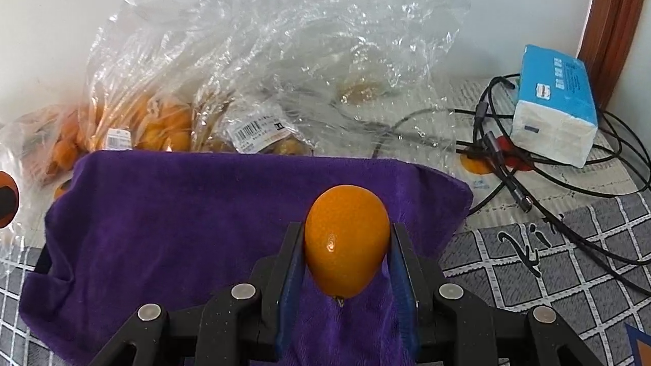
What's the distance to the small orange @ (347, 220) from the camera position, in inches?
4.3 in
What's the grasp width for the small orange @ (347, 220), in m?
0.030 m
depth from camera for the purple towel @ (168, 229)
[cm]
23.8 cm
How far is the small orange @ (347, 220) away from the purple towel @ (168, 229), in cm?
20.7 cm
